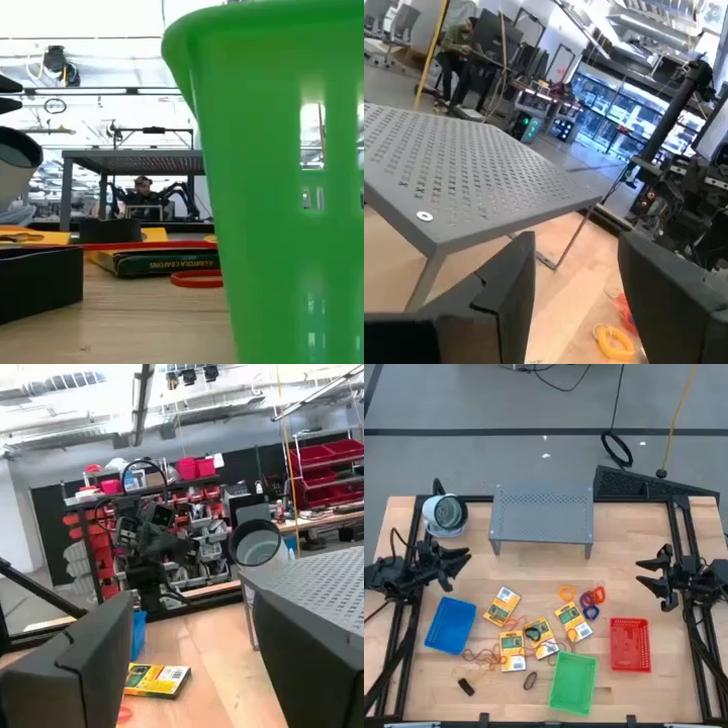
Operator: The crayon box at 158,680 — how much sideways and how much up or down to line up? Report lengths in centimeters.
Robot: left by 1, down by 31
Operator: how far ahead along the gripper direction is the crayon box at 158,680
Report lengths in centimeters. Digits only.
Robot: 30
